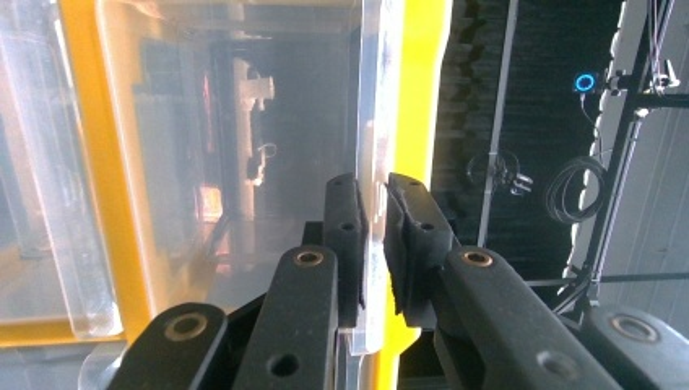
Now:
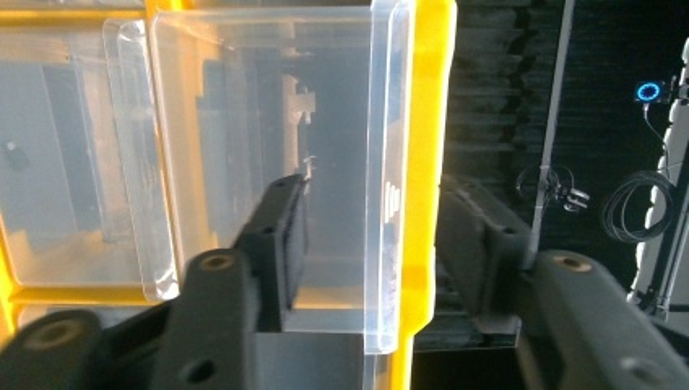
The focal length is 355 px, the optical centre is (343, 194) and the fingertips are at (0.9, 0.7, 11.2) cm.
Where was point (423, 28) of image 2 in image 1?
[415, 13]
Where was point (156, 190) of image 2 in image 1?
[85, 195]
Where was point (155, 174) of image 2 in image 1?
[80, 173]
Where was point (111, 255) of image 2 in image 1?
[32, 277]
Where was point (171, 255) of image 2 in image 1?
[108, 278]
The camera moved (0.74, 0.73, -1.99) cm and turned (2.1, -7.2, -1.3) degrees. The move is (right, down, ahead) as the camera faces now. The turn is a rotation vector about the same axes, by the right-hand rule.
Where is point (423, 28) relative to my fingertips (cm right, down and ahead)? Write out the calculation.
In image 1: (415, 13)
Lens distortion: small
With the camera's turn undone = (415, 13) rotated by (-2.1, 7.2, 1.3) degrees = (465, 25)
Shift in x = 465 − 423 = 42 px
Pixels from centre = 465 − 343 = 122 px
Depth = (focal length × move right − pixels from centre × move ahead) / shift = (355 × 0.74 − 122 × (-1.99)) / 42 = (262.7 − (-242.78)) / 42 = 505.48 / 42 = 12.0 cm
Right of the camera = (x − centre x) × depth / focal length = (423 − 343) × 12.0 / 355 = 2.7 cm
Down from the camera = (y − centre y) × depth / focal length = (28 − 194) × 12.0 / 355 = -5.6 cm
From the fingertips = (right, down, depth) − fingertips = (2.7, -5.6, 12.0) − (0.9, 0.7, 11.2) = (1.8, -6.3, 0.8) cm
Would the fingertips close on that exact spot? no
